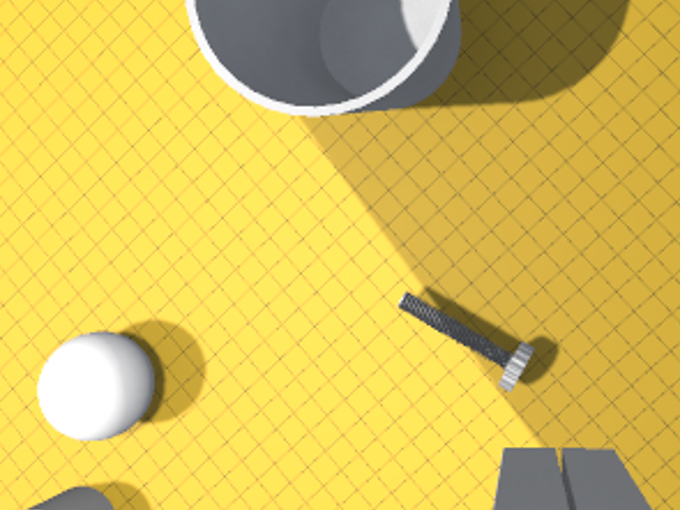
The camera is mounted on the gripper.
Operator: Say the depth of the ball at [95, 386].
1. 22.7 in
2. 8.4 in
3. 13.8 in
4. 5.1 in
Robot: 3. 13.8 in
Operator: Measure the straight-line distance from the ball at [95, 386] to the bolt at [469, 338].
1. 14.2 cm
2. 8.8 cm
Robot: 1. 14.2 cm
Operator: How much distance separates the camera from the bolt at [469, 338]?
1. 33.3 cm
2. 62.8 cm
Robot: 1. 33.3 cm
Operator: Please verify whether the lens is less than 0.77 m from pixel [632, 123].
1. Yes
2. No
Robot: 1. Yes
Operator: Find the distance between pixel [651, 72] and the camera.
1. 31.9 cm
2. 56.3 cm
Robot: 1. 31.9 cm
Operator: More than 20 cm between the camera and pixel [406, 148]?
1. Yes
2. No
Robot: 1. Yes
